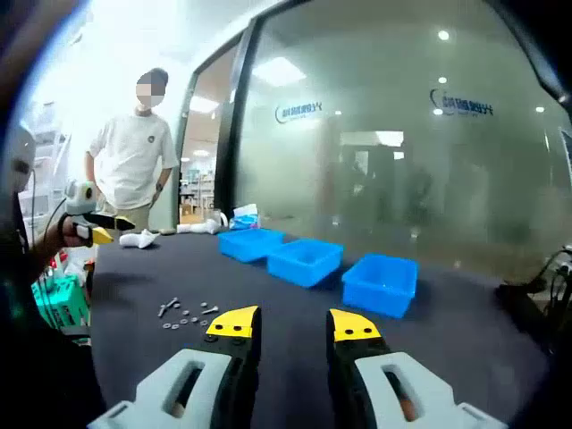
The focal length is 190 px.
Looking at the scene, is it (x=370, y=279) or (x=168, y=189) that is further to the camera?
(x=168, y=189)

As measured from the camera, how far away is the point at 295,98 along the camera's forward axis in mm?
699

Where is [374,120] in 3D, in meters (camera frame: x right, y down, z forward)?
(0.263, -0.335, 0.530)

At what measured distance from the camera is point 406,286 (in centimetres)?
30.0

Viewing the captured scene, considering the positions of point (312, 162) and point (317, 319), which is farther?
point (312, 162)

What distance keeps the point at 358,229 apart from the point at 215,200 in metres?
0.78

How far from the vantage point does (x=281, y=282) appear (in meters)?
0.36

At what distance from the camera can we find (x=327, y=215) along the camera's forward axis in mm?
676

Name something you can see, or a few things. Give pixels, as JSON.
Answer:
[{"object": "person", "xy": [132, 147]}]

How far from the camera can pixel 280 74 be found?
0.73 meters

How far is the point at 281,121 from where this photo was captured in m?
0.75

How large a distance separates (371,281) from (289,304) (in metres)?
0.20

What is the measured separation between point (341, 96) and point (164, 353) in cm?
82.3

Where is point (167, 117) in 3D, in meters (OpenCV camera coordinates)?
(-1.227, -0.987, 1.307)

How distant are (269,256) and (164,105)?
6.213 feet

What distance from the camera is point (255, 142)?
2.829ft

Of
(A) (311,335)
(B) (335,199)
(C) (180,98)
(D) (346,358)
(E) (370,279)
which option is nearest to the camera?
(D) (346,358)

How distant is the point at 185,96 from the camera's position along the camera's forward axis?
137.6 centimetres
